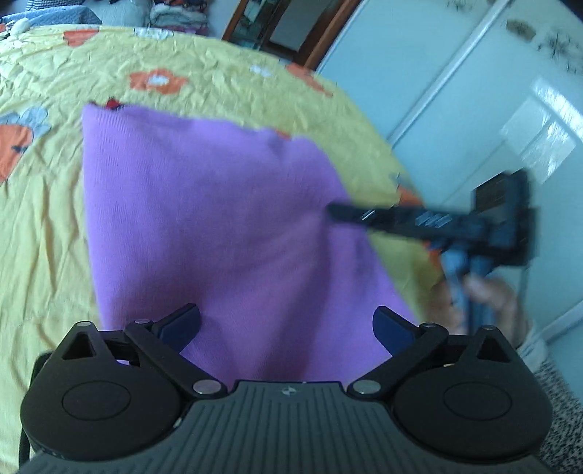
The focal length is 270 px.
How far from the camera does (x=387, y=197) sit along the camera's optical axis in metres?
0.40

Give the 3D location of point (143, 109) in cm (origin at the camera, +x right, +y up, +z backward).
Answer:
(-15.6, 14.7, -23.6)

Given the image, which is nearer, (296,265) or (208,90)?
(296,265)

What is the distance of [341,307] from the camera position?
0.21m

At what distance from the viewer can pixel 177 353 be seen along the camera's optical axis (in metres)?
0.07

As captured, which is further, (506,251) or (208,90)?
(208,90)

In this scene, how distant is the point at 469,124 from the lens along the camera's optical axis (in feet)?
1.93

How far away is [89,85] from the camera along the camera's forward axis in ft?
0.81

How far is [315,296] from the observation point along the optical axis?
199 mm

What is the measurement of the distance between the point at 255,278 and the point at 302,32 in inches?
164.67

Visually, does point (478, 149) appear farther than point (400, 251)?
Yes

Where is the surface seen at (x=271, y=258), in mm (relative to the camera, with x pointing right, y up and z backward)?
(-12, -10, -197)

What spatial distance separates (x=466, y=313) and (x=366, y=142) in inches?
16.37

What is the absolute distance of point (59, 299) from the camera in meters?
0.13

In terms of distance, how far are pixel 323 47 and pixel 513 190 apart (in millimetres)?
1456

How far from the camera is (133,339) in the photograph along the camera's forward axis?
0.245ft

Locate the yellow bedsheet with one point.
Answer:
(47, 218)

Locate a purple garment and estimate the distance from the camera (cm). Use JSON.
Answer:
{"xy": [204, 218], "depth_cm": 18.0}

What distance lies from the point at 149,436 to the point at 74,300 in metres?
0.14
